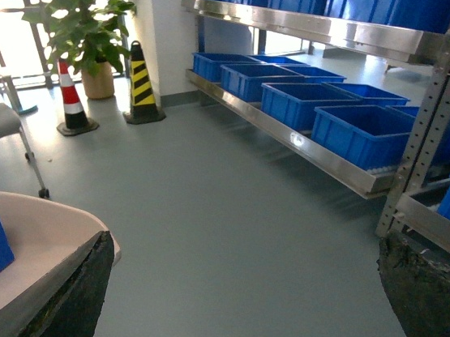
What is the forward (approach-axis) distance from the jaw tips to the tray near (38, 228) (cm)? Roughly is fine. around 13 centimetres
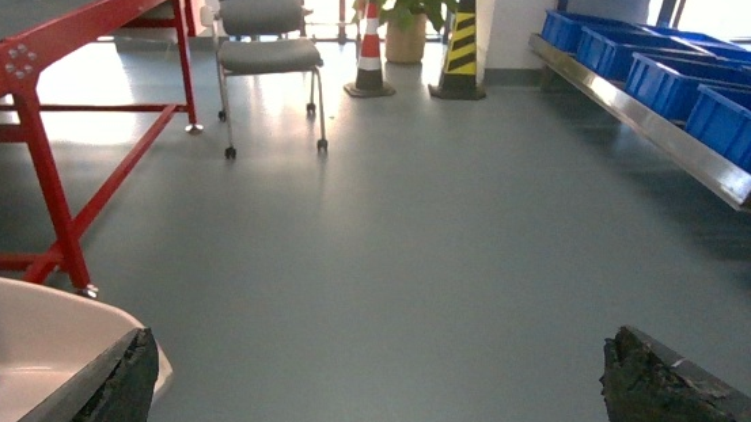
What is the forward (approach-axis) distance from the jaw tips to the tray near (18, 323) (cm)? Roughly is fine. around 13 centimetres
